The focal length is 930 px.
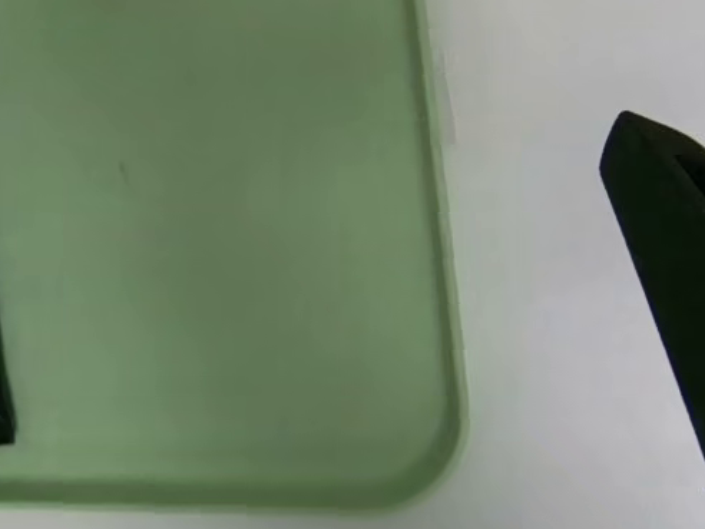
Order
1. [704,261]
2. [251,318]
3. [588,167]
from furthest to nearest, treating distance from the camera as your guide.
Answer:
[251,318]
[588,167]
[704,261]

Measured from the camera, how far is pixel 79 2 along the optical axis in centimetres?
30.8

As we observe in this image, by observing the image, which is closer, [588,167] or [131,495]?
[588,167]

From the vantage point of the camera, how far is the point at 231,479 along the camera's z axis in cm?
32.3

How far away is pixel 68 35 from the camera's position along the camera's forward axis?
311 millimetres

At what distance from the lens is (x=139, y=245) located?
31.7cm

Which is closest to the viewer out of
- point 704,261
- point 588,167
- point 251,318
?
point 704,261

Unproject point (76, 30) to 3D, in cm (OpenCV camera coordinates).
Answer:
(-9.6, -8.2, 31.0)

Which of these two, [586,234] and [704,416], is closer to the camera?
[704,416]

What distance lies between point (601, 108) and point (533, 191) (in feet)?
0.10

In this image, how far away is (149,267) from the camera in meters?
0.32

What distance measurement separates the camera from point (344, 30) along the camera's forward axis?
297mm

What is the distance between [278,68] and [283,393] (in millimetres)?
108

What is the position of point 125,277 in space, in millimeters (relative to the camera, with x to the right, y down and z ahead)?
(-80, 5, 319)

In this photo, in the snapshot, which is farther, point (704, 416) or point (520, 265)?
point (520, 265)

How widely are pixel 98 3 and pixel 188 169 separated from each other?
67mm

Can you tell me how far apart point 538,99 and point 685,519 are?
0.13 m

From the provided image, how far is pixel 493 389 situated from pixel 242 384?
0.08 m

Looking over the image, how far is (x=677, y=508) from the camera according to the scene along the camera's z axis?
30.3cm

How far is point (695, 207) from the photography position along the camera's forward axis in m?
0.10

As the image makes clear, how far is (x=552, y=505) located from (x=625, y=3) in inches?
6.00

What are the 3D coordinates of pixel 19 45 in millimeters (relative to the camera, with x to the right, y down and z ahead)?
(-119, -78, 314)

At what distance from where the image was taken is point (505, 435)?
0.31 metres
